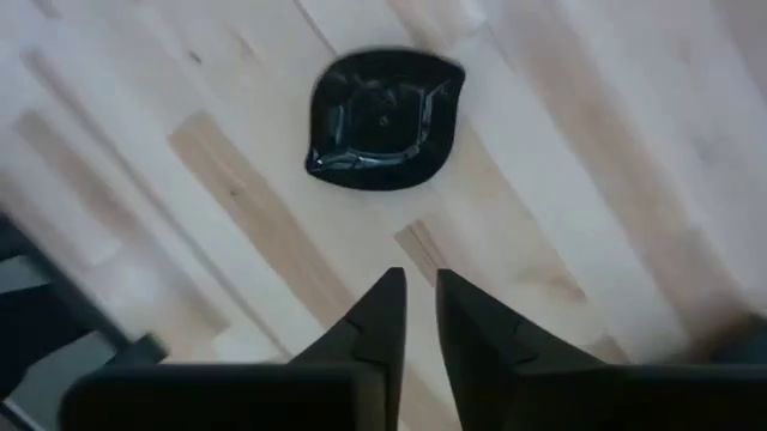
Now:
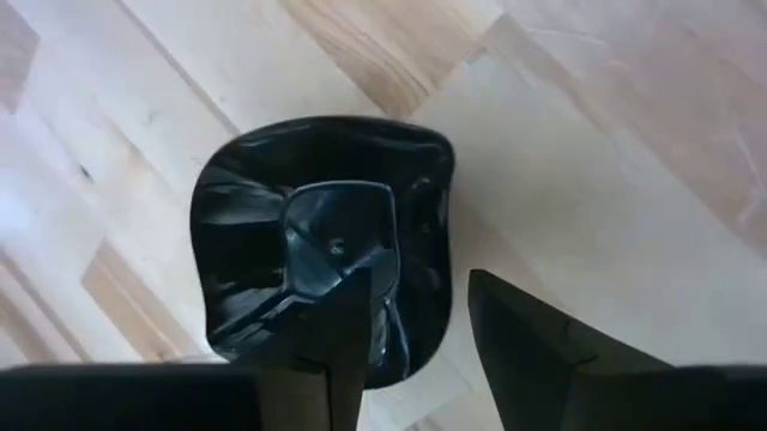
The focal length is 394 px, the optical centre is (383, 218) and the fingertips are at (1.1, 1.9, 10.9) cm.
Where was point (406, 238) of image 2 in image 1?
[426, 119]
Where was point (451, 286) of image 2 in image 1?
[449, 153]
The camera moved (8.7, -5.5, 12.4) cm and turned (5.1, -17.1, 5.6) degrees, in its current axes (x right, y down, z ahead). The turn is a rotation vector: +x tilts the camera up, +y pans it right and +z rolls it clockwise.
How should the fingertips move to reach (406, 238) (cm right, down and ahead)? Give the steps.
In image 1: (426, 119)
Lens distortion: small
Without the rotation = (426, 119) rotated by (-5.1, 17.1, -5.6) degrees = (541, 140)
Shift in x = 541 - 406 = 135 px
Pixels from centre = 541 - 383 = 158 px
Depth = (focal length * move right - pixels from centre * move ahead) / shift = (394 * 8.7 - 158 * 12.4) / 135 = (3427.8 - 1959.2) / 135 = 1468.6 / 135 = 10.9 cm
Right of the camera = (x - centre x) * depth / focal length = (406 - 383) * 10.9 / 394 = 0.6 cm
Down from the camera = (y - centre y) * depth / focal length = (238 - 218) * 10.9 / 394 = 0.6 cm
Offset = (right, down, depth) - fingertips = (0.6, 0.6, 10.9) - (1.1, 1.9, 10.9) = (-0.5, -1.3, 0.0) cm
Is that point where the fingertips would close? maybe
